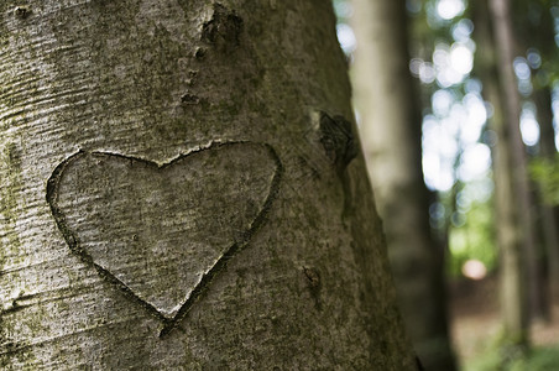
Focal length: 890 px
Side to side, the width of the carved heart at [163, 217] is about 17.0 centimeters.
